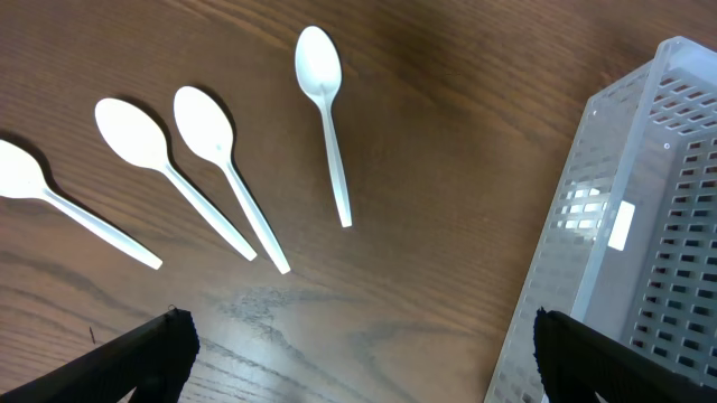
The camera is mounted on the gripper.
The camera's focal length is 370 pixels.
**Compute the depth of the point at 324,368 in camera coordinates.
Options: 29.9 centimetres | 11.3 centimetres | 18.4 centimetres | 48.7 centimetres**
29.9 centimetres

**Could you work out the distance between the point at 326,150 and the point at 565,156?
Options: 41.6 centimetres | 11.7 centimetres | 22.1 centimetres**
22.1 centimetres

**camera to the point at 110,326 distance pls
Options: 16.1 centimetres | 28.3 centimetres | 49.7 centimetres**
28.3 centimetres

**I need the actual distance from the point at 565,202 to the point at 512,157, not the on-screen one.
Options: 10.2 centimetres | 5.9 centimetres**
5.9 centimetres

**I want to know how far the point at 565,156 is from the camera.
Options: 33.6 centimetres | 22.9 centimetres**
33.6 centimetres

